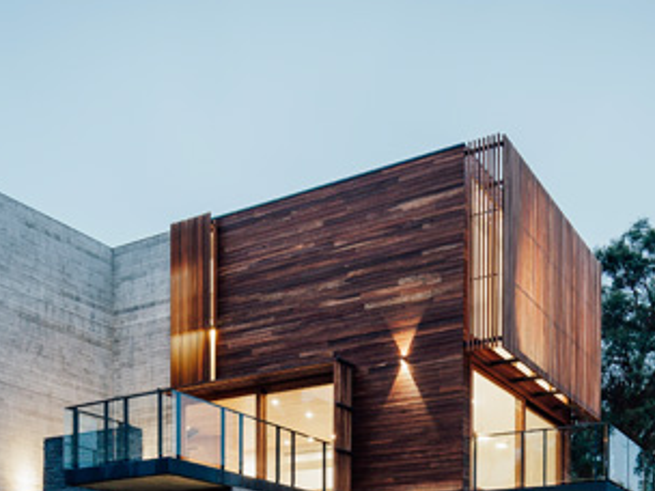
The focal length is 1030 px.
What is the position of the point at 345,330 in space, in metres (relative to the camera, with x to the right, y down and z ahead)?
(0.34, 1.41, 17.31)

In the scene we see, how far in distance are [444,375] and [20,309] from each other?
910cm

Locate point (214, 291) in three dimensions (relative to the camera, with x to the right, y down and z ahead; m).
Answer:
(-1.99, 0.82, 19.00)

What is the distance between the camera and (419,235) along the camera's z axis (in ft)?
55.0

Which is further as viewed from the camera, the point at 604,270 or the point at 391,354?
the point at 604,270

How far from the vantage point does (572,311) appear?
66.0 feet

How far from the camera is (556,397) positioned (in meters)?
19.7

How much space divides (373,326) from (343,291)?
86 cm

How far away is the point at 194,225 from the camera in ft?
64.4

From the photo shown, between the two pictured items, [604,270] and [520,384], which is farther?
[604,270]

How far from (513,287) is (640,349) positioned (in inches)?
492

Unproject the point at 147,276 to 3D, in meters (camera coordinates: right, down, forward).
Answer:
(-3.82, 0.66, 22.89)

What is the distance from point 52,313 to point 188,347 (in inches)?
156

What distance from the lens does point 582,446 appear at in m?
15.8

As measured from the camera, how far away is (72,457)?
589 inches

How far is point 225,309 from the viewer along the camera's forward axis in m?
18.9

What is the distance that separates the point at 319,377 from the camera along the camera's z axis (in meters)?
17.5

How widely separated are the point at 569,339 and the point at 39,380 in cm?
1036

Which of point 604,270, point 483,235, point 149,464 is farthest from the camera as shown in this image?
point 604,270

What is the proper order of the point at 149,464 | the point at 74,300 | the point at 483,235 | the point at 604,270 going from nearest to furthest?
the point at 149,464 < the point at 483,235 < the point at 74,300 < the point at 604,270

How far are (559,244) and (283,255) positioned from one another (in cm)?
524

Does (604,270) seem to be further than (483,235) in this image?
Yes

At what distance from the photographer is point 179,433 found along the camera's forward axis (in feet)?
46.2
